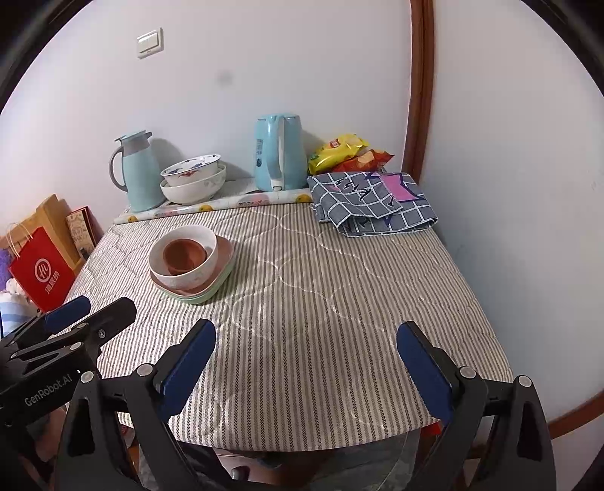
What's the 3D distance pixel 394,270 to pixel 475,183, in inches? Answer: Roughly 12.9 inches.
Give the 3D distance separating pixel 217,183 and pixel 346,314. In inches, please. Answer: My estimate is 17.9 inches.
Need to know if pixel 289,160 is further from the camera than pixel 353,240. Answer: Yes.
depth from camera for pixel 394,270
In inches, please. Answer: Around 15.5 inches.
